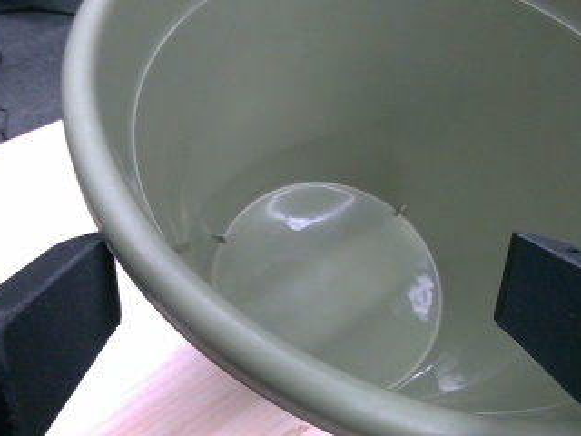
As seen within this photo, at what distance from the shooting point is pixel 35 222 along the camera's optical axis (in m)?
0.289

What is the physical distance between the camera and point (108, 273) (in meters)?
0.078

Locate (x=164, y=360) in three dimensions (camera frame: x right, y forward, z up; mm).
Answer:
(-82, 250, -92)

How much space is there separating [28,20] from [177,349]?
1.674m

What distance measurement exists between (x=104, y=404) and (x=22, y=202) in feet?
0.555

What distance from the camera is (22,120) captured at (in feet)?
3.869

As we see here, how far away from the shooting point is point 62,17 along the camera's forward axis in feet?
4.684

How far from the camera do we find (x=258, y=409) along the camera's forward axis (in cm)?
24.2

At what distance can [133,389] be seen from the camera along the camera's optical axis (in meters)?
0.240

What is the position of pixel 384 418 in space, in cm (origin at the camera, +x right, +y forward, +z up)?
(1.4, 6.1, -3.1)

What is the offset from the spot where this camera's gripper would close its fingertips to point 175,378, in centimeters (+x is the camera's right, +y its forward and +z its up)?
(-7.7, 13.2, -9.4)

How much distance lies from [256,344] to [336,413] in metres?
0.016

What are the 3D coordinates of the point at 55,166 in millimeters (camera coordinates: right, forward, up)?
(-193, 314, 43)

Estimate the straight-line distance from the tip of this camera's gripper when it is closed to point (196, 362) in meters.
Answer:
0.175

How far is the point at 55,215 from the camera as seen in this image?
29.4 cm

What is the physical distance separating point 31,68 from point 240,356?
1.594m

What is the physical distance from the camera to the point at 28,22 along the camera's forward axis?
139.9cm

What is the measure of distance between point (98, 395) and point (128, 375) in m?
0.020

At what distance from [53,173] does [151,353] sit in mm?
172

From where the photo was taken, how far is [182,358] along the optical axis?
252 mm
